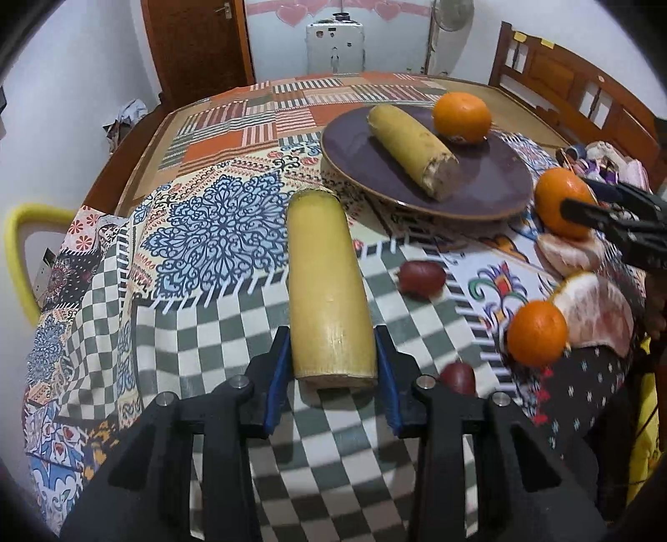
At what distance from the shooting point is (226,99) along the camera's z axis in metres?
0.84

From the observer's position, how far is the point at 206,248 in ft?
0.54

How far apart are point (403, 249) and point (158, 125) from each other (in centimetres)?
111.1

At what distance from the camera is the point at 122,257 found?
18.0 centimetres

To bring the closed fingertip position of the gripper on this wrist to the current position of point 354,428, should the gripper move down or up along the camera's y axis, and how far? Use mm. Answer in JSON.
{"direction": "down", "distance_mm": 39}

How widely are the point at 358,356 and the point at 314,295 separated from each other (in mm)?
31

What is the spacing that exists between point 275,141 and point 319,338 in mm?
616

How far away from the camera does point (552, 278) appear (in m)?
0.14

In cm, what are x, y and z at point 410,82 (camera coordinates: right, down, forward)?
(35.0, -85.4, 91.1)

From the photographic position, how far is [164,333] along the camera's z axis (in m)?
0.12

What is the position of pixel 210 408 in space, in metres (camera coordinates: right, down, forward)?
(-0.037, 0.041, 0.061)

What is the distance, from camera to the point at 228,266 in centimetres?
15.6

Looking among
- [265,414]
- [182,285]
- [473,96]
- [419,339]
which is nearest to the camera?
[265,414]

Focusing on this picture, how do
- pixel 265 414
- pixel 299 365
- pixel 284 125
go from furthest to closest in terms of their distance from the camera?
pixel 284 125 → pixel 299 365 → pixel 265 414

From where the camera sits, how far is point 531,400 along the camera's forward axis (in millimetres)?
96

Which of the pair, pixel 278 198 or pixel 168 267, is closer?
pixel 168 267

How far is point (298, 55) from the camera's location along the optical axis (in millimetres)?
1390

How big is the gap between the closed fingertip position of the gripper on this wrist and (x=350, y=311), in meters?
0.03

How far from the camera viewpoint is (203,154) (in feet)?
1.90

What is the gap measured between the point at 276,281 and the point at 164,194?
0.17 meters

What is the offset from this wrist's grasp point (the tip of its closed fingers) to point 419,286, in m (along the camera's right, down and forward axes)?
(0.046, -0.025, 0.001)

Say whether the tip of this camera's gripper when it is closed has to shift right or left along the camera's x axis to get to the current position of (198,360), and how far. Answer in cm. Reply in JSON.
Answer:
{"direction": "left", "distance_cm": 7.5}

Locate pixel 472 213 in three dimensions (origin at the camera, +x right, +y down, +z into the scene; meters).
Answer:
(0.089, -0.036, 0.145)

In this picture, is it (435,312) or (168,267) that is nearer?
(435,312)

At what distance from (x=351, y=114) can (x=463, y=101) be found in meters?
0.12

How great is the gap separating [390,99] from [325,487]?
3.248 ft

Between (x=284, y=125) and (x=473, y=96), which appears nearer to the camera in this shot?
(x=473, y=96)
